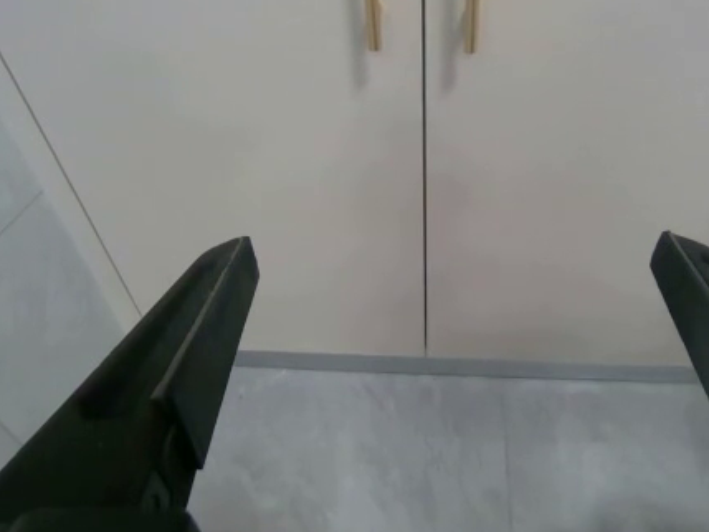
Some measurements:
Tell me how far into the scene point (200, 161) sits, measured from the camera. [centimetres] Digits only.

57.7

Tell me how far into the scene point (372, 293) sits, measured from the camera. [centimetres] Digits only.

69.0

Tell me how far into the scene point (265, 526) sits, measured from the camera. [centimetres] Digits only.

76.0

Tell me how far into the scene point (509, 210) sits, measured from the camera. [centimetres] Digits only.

56.9

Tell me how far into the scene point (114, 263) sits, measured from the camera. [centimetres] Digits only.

70.3

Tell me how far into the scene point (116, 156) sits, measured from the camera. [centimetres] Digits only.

58.6

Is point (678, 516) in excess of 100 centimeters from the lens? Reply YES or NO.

NO

